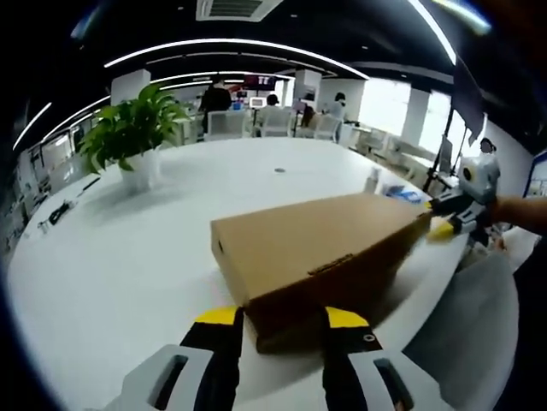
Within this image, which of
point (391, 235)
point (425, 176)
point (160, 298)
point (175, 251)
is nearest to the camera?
point (391, 235)

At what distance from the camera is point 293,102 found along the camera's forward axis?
304.2 centimetres

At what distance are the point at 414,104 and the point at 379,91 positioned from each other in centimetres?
114.0

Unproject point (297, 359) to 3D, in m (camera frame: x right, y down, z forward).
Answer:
(0.018, 0.164, 0.175)

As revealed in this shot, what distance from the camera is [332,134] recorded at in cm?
289.9

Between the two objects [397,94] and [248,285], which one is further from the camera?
[397,94]

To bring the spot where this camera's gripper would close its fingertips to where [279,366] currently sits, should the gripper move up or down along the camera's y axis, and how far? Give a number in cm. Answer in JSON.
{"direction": "down", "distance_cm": 11.7}

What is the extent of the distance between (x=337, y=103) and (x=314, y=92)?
2.214 feet

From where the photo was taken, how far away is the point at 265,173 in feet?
1.939

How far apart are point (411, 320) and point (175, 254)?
426 millimetres

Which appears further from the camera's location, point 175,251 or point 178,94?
point 178,94

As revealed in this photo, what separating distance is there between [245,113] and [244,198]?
5.889 ft

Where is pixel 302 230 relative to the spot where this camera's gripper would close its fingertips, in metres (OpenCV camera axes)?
(0.020, -0.045, 0.036)

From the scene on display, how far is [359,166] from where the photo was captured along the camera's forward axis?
0.812 metres

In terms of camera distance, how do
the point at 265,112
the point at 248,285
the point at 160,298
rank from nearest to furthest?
the point at 248,285 < the point at 160,298 < the point at 265,112

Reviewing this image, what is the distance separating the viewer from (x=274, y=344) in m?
0.189

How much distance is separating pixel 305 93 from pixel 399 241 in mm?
3905

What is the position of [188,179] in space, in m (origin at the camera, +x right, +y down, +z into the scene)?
(-0.309, -0.146, 0.520)

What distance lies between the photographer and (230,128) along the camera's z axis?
1842 mm

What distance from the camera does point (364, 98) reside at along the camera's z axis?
394.6 centimetres

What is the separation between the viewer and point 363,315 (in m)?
0.227

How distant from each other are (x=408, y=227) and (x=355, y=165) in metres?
0.735

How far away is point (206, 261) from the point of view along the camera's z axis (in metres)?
0.280

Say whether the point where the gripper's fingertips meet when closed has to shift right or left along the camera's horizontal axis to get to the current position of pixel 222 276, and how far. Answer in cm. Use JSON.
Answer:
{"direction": "left", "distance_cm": 9.1}

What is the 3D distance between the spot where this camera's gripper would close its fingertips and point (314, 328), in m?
0.131

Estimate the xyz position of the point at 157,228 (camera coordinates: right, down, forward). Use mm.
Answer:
(-273, 9, 325)

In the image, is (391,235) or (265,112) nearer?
(391,235)
